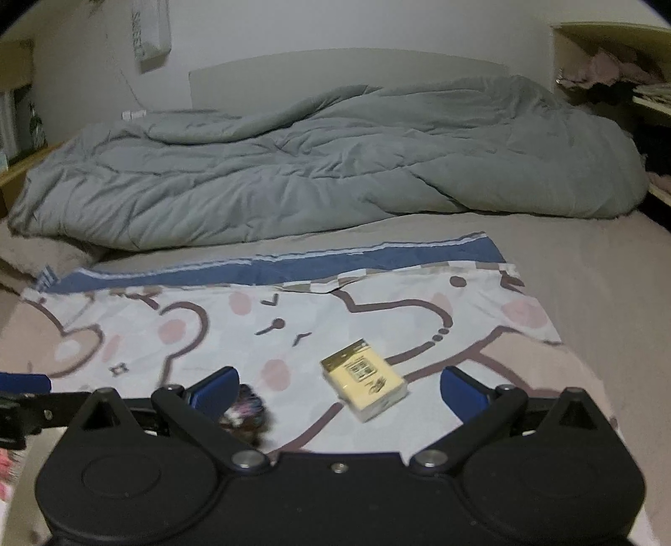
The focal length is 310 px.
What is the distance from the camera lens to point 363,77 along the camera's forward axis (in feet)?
2.800

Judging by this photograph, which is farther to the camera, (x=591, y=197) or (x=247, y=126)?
(x=247, y=126)

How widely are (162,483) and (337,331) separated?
31.5 centimetres

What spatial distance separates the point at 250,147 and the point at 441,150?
18.57 inches

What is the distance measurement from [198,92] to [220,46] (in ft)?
0.599

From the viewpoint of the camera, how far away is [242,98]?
2.866 ft

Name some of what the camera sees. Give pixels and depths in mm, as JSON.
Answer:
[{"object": "beige sheet", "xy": [587, 273], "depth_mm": 413}, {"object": "box", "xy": [364, 380], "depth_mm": 277}]

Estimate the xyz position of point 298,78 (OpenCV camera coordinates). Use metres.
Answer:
(-0.145, -0.699, 0.848)

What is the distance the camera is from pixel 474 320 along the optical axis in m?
0.341

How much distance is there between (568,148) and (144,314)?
3.258ft

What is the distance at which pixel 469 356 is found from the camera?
302 mm

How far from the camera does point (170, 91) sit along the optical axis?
825mm

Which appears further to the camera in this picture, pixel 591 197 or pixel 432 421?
pixel 591 197

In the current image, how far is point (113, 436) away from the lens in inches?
2.02

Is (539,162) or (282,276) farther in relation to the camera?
(539,162)

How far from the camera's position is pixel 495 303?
0.357 m

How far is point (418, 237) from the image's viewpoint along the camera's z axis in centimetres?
53.3

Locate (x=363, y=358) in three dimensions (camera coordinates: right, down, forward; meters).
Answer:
(0.021, 0.064, 0.299)
